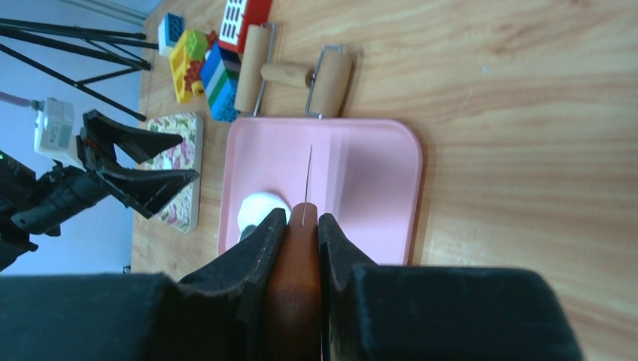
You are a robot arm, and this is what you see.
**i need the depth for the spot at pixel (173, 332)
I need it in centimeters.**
Roughly 3.2 cm.

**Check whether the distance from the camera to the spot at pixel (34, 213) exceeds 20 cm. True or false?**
true

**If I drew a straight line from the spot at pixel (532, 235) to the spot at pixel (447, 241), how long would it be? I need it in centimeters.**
Estimated: 5.5 cm.

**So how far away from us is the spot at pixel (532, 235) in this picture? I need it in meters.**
Depth: 0.198 m.

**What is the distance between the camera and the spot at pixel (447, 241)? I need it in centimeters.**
Close to 23.7 cm.

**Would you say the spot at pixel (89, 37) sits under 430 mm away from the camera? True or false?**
false

